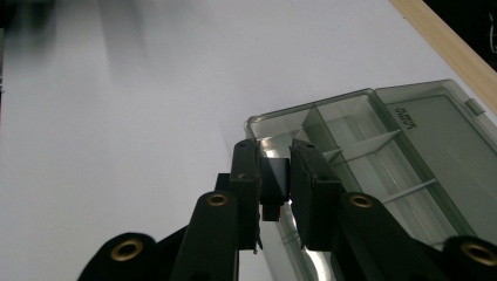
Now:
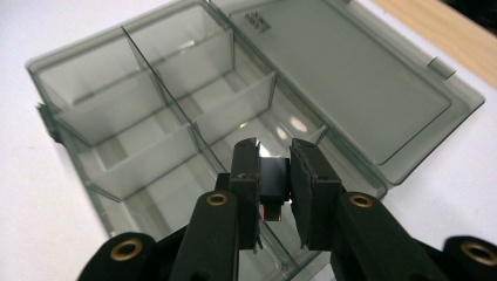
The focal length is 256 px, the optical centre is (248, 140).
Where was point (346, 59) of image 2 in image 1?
[473, 168]
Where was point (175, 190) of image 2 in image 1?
hidden
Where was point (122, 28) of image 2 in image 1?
[313, 103]
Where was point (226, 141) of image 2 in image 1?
hidden
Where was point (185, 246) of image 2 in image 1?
on the gripper
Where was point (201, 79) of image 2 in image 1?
[355, 154]
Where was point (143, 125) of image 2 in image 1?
hidden
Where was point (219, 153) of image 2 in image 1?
hidden
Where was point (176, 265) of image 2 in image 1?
on the gripper
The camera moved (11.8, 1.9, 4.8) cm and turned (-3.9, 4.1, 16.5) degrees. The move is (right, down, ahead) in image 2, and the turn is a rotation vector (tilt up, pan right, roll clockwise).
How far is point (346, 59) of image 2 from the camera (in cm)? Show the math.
In image 1: (473, 168)
Lens distortion: small
Corrected for the turn = (473, 168) rotated by (3.9, -4.1, -16.5) degrees = (440, 91)
Parallax in x = 440 - 346 = 94 px
Pixels from centre = 440 - 248 = 192 px
Depth = (focal length · move right - pixels from centre · move ahead) / parallax = (256 · 11.8 - 192 · 4.8) / 94 = (3020.8 - 921.6) / 94 = 2099.2 / 94 = 22.3 cm
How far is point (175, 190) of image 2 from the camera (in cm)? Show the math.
In image 1: hidden, so can't triangulate
Depth ≈ 17.2 cm
